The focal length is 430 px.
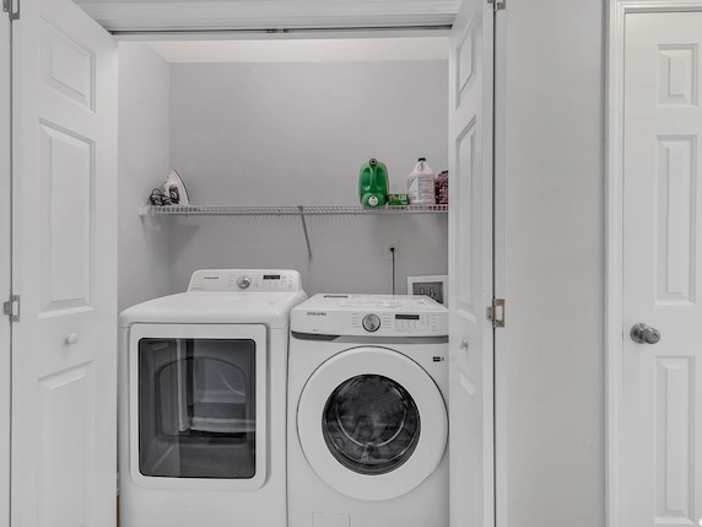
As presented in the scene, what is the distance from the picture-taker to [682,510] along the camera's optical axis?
4.86 feet

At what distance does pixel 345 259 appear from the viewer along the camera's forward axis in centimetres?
262

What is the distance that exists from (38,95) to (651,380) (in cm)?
211

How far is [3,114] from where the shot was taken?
114cm

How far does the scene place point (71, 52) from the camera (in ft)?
4.43

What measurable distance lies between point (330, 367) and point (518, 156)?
3.38 ft

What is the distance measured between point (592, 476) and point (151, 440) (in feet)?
5.37

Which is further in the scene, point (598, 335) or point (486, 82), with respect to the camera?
point (598, 335)

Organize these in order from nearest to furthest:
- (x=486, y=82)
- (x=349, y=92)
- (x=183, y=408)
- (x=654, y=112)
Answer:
1. (x=486, y=82)
2. (x=654, y=112)
3. (x=183, y=408)
4. (x=349, y=92)

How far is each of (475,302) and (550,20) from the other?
103 centimetres

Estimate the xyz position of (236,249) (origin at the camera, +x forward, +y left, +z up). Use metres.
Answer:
(2.63, 0.71, 0.08)

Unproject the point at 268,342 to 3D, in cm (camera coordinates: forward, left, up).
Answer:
(169, 33, -31)

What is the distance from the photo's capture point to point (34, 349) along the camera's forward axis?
47.5 inches

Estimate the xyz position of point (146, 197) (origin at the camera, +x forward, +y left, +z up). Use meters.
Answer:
(2.35, 1.13, 0.37)

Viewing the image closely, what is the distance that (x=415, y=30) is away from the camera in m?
1.58

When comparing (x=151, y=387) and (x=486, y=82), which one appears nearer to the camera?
(x=486, y=82)

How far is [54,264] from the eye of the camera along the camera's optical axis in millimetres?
1286

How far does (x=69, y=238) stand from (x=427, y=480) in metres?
1.55

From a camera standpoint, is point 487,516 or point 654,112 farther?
point 654,112

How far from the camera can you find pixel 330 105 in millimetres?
2617

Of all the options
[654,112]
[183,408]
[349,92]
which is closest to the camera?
[654,112]

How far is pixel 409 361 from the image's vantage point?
1.66 meters

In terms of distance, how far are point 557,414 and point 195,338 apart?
135 cm
